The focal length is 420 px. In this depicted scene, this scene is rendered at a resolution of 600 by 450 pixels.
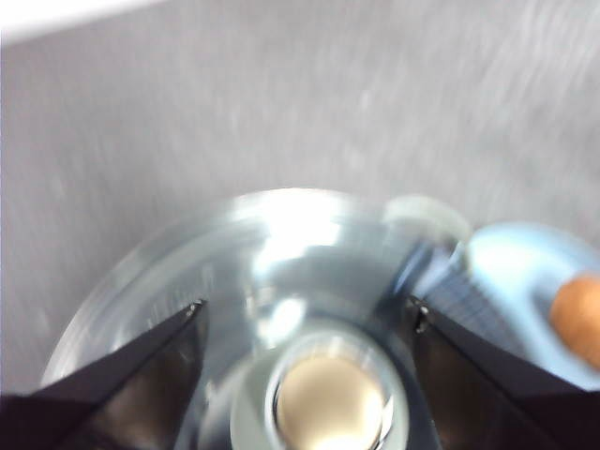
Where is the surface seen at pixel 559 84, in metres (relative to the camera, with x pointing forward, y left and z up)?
(0.562, -0.331, 0.185)

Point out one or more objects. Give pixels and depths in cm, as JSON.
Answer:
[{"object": "knob", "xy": [331, 399], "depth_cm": 15.7}]

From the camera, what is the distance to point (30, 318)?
1.139 ft

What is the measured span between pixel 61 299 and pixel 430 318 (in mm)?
343

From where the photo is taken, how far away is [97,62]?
1.624 ft

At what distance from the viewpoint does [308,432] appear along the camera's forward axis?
0.152 m

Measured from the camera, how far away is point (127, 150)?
438 millimetres

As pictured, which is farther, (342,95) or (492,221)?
(342,95)

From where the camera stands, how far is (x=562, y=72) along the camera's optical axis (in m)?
0.575

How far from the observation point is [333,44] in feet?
1.828

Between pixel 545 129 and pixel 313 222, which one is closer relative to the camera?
pixel 313 222

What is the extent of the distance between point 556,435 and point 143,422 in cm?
7.7

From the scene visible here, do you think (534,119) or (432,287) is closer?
(432,287)

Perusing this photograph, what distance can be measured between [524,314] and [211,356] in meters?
0.288

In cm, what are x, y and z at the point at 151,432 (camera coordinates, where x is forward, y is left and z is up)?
(9.4, 3.4, -4.5)

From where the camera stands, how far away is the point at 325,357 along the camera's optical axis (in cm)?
16.4

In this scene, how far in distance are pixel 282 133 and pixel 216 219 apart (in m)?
0.248

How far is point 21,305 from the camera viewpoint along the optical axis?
35.2 cm
